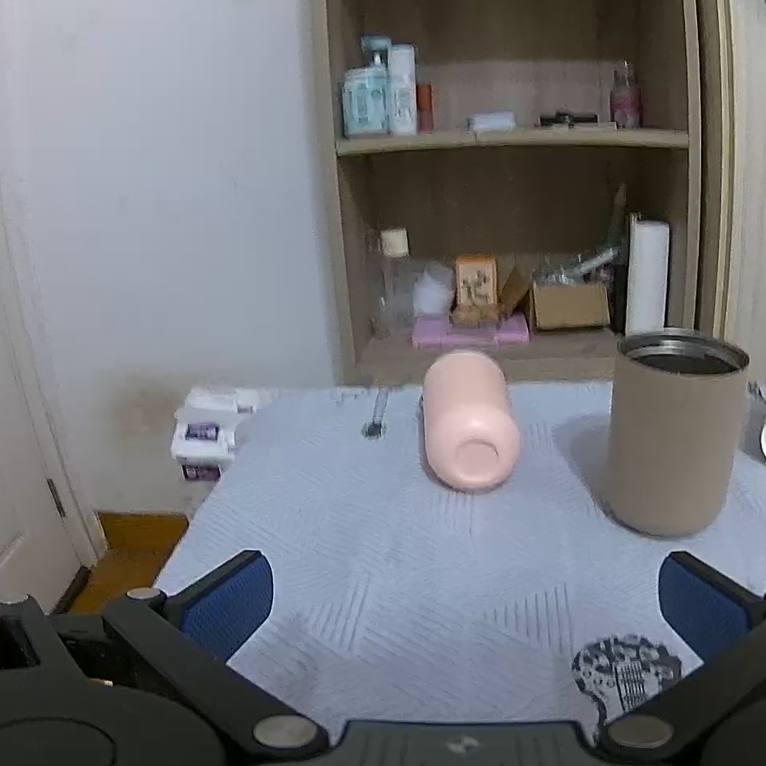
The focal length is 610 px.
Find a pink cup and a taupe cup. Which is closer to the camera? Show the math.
Pink cup: at (472, 436), depth ~ 36.5 cm
Taupe cup: at (678, 414), depth ~ 29.4 cm
Comparison: 29.4 < 36.5
Closer to the camera: taupe cup
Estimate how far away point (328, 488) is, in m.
0.399
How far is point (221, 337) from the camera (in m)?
1.193
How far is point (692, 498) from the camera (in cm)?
31.7
